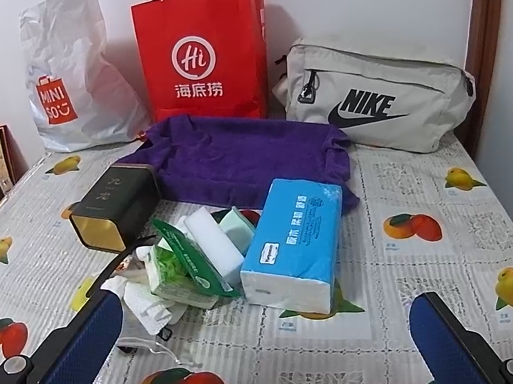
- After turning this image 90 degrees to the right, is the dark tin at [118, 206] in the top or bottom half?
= top
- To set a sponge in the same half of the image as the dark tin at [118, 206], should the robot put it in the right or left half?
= left
